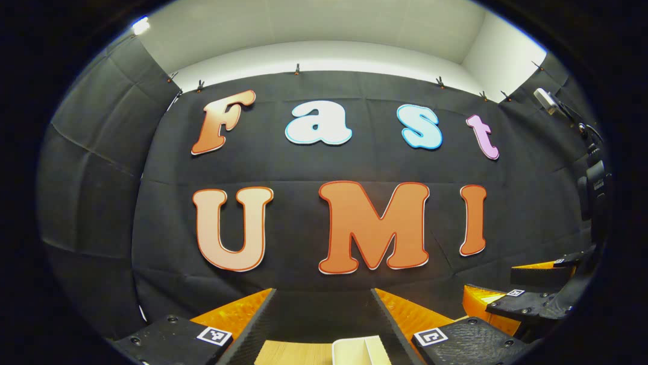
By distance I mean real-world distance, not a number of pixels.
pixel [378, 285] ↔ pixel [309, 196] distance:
40 cm
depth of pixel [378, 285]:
52 cm
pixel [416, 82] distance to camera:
78 cm
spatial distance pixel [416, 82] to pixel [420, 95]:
11 cm
